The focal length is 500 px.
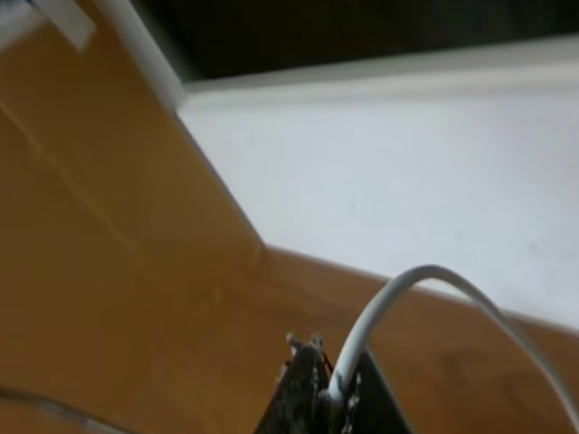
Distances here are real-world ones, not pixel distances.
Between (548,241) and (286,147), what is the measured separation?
40.4 cm

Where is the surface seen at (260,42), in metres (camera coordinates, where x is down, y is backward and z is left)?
(-0.263, -0.753, 0.043)

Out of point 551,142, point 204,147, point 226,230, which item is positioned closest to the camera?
point 551,142

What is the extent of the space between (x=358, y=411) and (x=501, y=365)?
649 mm

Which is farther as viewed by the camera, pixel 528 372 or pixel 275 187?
pixel 275 187

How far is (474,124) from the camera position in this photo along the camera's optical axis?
1.655ft

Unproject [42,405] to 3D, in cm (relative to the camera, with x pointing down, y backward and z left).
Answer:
(32.4, -89.2, 42.3)

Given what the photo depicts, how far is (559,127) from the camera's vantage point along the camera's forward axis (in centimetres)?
44.0

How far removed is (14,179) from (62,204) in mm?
81

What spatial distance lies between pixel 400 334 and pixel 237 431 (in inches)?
11.27

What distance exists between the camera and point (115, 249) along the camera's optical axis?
0.928 meters

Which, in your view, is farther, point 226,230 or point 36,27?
point 226,230

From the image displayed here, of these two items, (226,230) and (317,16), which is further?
(226,230)

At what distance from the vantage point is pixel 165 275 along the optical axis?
3.266 ft

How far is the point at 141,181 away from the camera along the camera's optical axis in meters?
0.938

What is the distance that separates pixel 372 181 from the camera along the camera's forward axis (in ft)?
2.272

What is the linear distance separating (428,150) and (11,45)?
25.47 inches

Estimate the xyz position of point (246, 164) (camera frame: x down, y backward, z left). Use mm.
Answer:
(-95, -911, 76)

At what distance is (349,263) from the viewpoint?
35.74 inches

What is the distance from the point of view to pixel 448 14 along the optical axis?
1.686 feet

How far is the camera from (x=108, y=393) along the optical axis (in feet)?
3.148

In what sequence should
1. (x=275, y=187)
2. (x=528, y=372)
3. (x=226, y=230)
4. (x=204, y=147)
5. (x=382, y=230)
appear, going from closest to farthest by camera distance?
(x=528, y=372)
(x=382, y=230)
(x=275, y=187)
(x=204, y=147)
(x=226, y=230)

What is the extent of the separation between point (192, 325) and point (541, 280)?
67.1 cm
